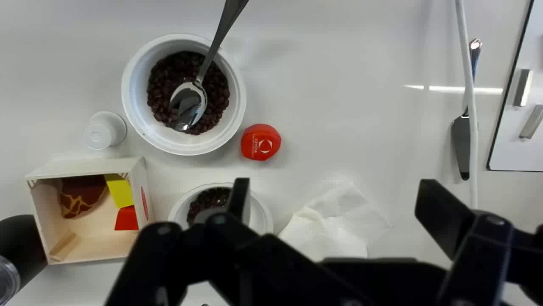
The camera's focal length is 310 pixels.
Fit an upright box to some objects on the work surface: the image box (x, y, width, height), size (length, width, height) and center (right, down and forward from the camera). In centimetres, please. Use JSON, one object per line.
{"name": "white bowl", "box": [121, 34, 125, 122], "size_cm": [15.6, 15.3, 6.1], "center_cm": [-11.4, -7.5, 42.7]}

